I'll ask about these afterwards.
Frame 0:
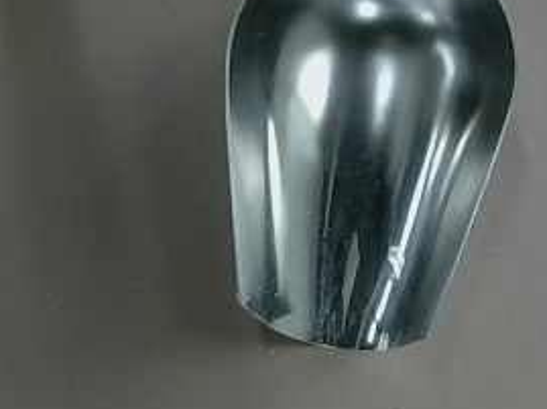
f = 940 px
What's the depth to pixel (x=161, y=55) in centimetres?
Relative to the camera, pixel (x=161, y=55) sits at a depth of 36.4 cm.

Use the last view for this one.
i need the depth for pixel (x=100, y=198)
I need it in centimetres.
Pixel (x=100, y=198) sits 36.3 cm from the camera.

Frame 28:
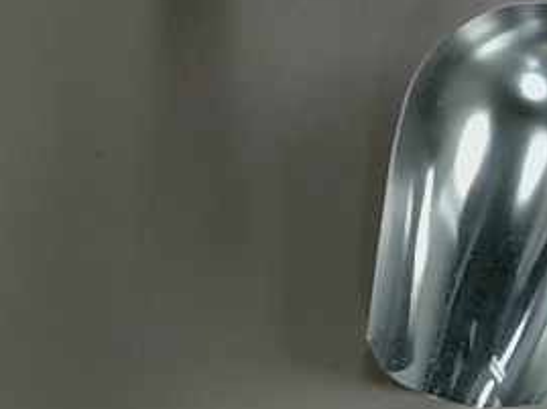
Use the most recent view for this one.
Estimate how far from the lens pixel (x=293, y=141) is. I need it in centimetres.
The depth of pixel (x=293, y=141) is 35.6 cm.

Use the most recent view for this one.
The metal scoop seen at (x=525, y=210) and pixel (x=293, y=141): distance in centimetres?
The distance from the metal scoop seen at (x=525, y=210) to pixel (x=293, y=141) is 9.1 cm.

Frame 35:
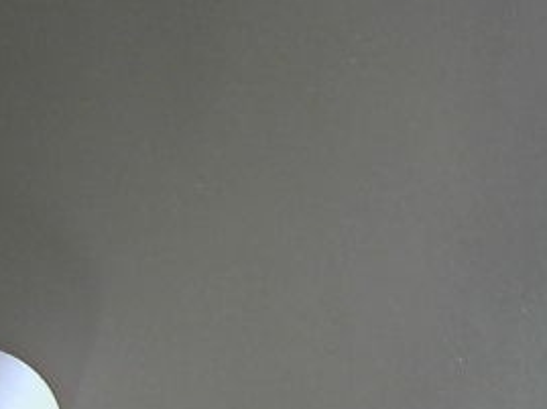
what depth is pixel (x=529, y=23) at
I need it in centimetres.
The z-distance from the camera to pixel (x=529, y=23) is 31.3 cm.

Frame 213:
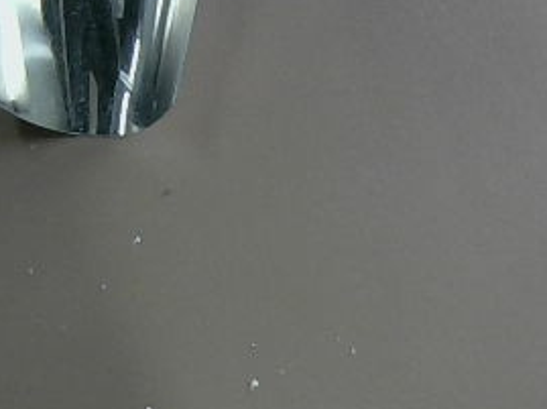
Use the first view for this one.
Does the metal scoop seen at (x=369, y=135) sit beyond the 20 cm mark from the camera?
Yes

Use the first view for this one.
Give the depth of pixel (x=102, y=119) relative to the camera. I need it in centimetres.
In camera coordinates, pixel (x=102, y=119) has a depth of 36.5 cm.

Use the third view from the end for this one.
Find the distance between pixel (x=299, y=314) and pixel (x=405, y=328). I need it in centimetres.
The vector from pixel (x=299, y=314) to pixel (x=405, y=328) has a length of 4.2 cm.

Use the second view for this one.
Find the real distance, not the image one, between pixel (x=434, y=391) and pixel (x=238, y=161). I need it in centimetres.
A string stretched from pixel (x=434, y=391) to pixel (x=238, y=161) would measure 11.2 cm.

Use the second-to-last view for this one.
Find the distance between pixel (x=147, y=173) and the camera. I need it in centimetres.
The distance between the lens and pixel (x=147, y=173) is 30.6 cm.

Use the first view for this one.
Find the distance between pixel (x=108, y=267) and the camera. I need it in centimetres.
The estimated depth of pixel (x=108, y=267) from the camera is 36.1 cm.

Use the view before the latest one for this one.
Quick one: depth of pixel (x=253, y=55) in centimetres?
Pixel (x=253, y=55) appears at a camera distance of 30.6 cm.

